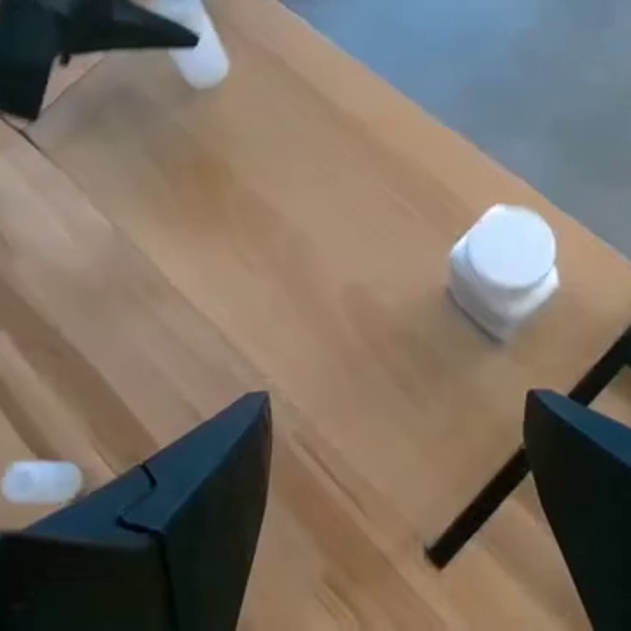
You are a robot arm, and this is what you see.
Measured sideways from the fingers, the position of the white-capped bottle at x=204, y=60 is 0.112 meters left.
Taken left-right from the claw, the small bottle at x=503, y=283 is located 0.056 meters right.
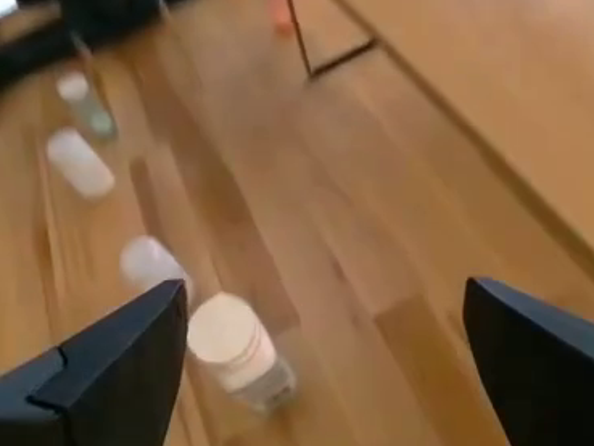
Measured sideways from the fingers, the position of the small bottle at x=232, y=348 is 0.038 meters left.
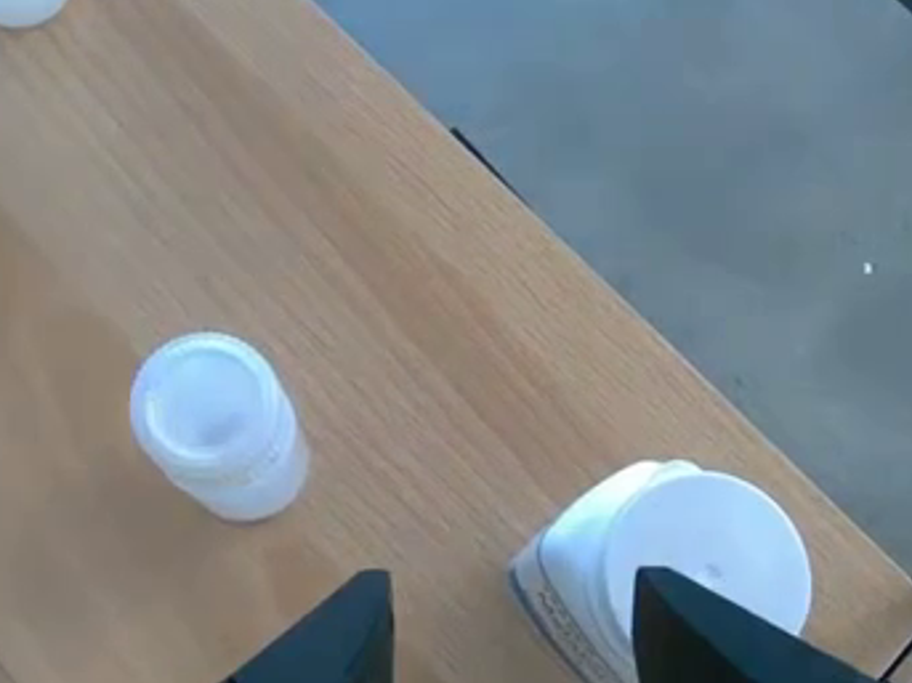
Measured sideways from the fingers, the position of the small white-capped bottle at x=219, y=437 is 0.058 meters left.
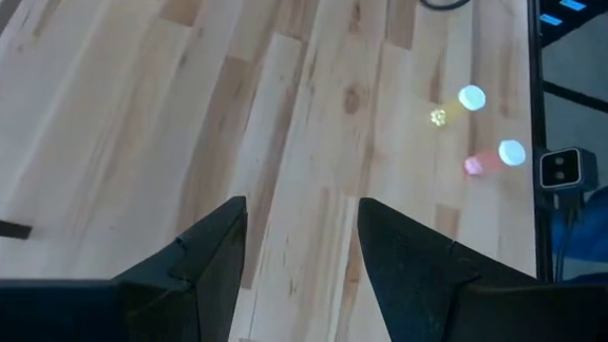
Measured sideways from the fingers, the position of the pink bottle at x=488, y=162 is 0.221 meters right.
